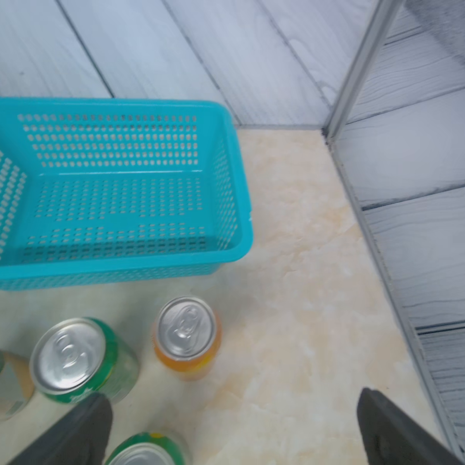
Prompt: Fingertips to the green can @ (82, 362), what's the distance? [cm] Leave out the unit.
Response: 16.6

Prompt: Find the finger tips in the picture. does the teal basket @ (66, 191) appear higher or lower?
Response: higher

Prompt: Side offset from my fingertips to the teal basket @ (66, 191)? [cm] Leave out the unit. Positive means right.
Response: -27.3

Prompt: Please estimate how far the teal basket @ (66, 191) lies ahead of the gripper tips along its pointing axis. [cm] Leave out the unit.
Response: 34.4

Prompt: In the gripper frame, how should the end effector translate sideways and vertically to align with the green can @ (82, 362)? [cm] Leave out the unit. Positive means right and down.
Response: (-12.2, 7.8)

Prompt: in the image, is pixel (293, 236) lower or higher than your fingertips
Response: higher

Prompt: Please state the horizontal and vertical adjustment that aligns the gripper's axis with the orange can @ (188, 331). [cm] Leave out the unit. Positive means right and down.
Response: (-4.2, 7.2)

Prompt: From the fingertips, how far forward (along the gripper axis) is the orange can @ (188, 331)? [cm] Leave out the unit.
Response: 10.7

